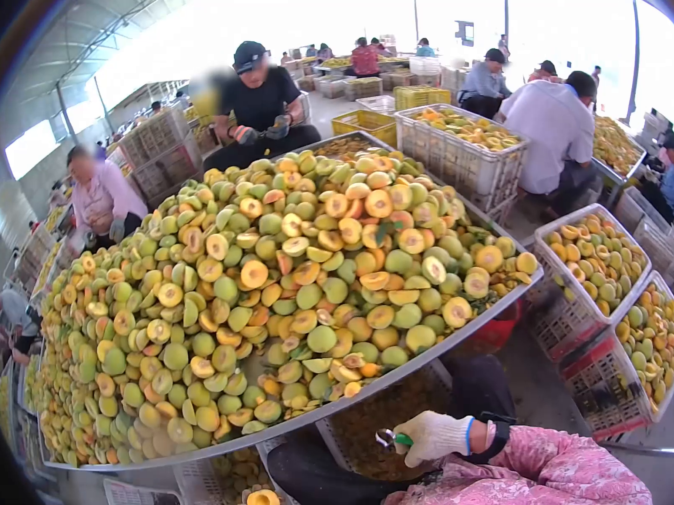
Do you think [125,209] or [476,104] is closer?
[125,209]

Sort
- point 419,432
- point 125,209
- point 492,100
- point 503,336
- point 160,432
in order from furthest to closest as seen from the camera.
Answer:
point 492,100
point 125,209
point 503,336
point 160,432
point 419,432

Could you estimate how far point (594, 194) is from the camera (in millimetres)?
1119

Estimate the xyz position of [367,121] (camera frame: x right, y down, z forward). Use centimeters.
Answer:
(24.6, -117.7, 209.7)

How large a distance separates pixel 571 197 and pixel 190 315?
195.7 cm

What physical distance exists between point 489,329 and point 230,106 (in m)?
1.766

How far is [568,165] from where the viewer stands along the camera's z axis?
1.005m

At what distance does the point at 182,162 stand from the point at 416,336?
1.908 meters

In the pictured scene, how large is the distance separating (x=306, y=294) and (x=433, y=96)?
2152 millimetres

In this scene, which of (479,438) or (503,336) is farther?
(503,336)

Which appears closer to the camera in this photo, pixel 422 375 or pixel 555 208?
pixel 422 375

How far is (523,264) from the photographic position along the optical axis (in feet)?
1.735

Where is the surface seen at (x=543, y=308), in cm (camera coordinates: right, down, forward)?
(67.0, 17.5, 63.3)

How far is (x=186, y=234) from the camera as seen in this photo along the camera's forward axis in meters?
0.647

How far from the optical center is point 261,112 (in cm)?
133.1

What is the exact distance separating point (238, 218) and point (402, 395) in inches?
27.25

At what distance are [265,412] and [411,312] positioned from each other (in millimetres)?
371

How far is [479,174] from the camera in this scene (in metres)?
0.807

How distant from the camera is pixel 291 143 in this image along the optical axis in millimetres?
1223

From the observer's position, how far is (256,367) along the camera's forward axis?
55.3 cm

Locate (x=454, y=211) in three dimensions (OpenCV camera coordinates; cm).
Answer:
(33.7, -12.3, 69.1)

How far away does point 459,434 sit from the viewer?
0.271 metres

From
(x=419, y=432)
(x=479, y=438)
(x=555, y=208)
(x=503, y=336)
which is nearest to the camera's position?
(x=479, y=438)
